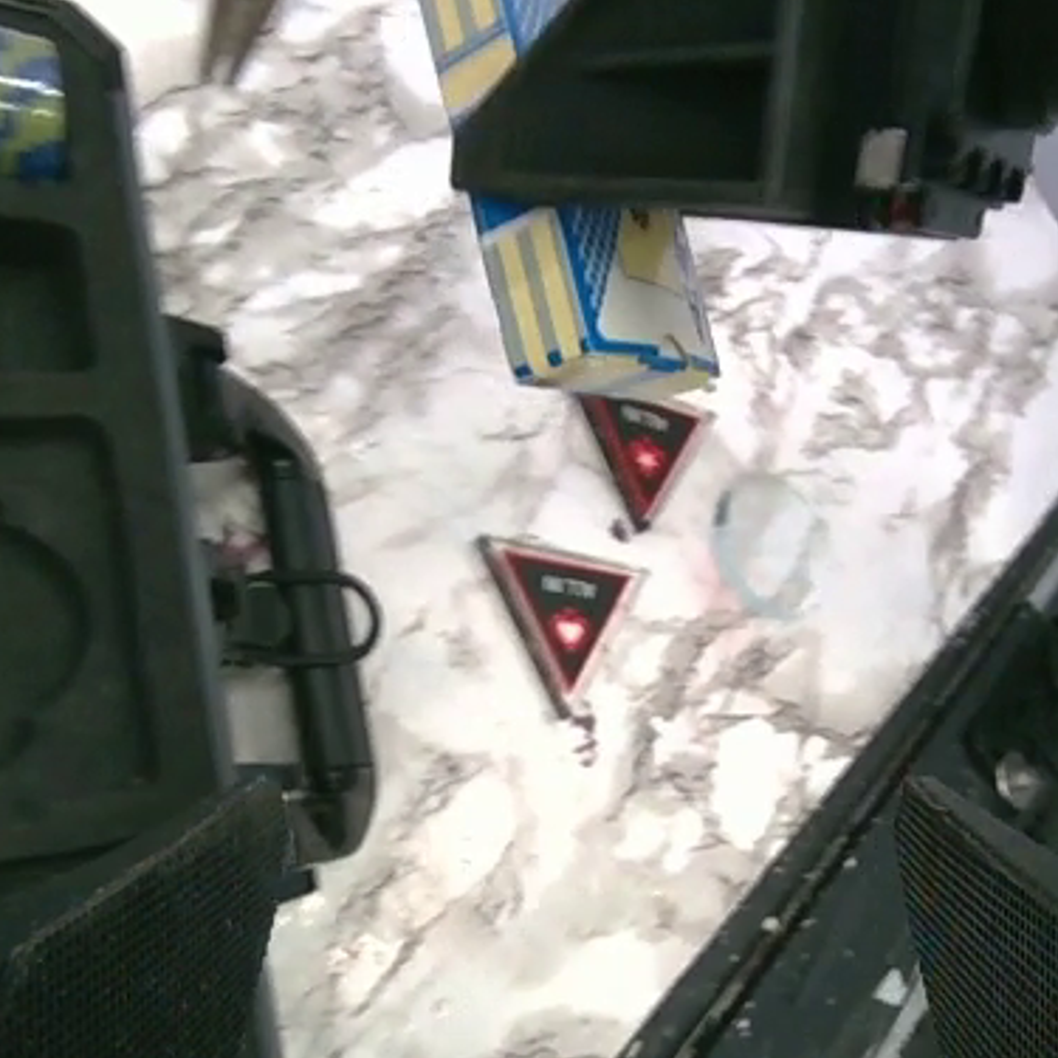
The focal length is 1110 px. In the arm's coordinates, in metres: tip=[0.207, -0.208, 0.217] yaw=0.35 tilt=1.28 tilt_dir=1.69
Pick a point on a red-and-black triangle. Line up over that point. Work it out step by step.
Red-and-black triangle: pixel (644, 438)
Where the gripper would land: (177, 926)
Offset right in the image ≈ 0.150 m
Offset up in the image ≈ 0.195 m
Image right, in the arm's axes = (cos(yaw), sin(yaw)) = (cos(0.35), sin(0.35)) = (0.939, 0.343)
Image up, in the arm's axes = (-sin(yaw), cos(yaw)) = (-0.343, 0.939)
Move = offset right × image right + offset up × image up = 0.150 × (0.939, 0.343) + 0.195 × (-0.343, 0.939) = (0.074, 0.235) m
Goal = tip + move = (0.207, -0.208) + (0.074, 0.235) = (0.281, 0.027) m
Distance to move = √(0.074² + 0.235²) = 0.246 m
Lined up to begin with (within 0.02 m)? 0.246 ≥ 0.02, so no
